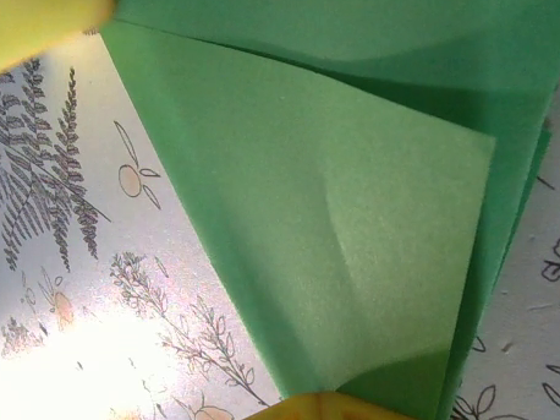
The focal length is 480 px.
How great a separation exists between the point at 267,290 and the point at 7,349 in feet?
0.554

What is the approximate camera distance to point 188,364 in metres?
0.119

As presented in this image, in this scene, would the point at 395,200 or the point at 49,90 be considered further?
the point at 49,90

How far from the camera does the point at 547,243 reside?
5.8 centimetres

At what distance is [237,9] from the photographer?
0.261 ft

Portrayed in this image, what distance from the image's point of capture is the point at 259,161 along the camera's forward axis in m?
0.084

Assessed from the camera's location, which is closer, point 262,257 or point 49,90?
point 262,257

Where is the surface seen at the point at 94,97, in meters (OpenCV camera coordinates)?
(-0.043, -0.026, 0.116)

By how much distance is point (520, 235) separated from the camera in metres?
0.060

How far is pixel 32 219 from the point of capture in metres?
0.157

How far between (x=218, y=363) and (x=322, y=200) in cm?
5.4

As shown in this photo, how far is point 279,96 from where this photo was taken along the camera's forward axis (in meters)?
0.078

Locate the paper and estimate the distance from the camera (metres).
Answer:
(339, 211), 0.075 metres

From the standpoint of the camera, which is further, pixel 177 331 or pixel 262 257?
pixel 177 331

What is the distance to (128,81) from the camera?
10.4 centimetres

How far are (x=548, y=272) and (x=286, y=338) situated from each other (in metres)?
0.049

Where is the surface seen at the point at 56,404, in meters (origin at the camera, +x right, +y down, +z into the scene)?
(-0.086, 0.076, 0.188)
